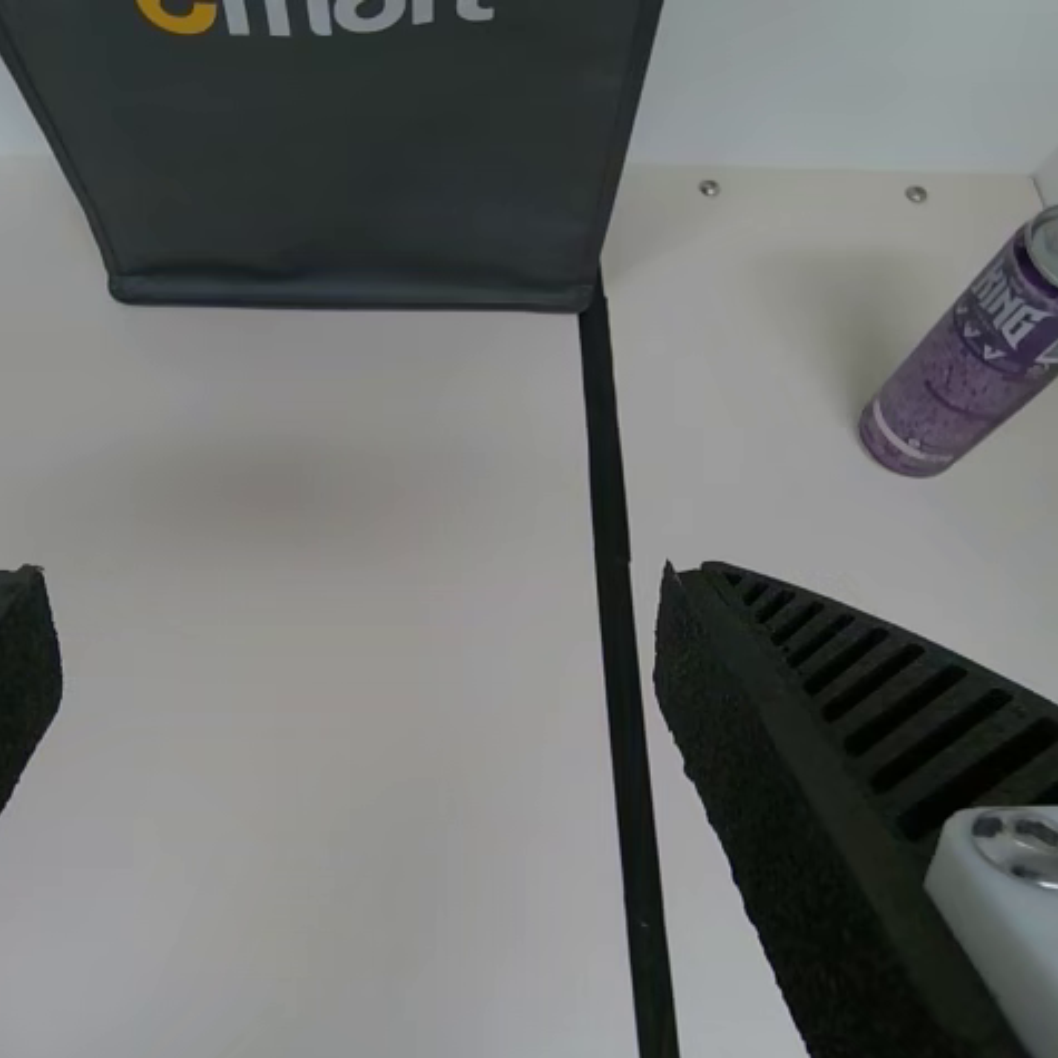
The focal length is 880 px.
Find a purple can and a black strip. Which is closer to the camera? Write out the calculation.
Purple can: pixel (987, 355), depth ~ 39.9 cm
Black strip: pixel (615, 582), depth ~ 46.4 cm
Depths: 39.9 < 46.4
Answer: purple can
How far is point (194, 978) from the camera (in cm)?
38.2
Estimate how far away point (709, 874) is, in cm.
40.3
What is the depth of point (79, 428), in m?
0.500
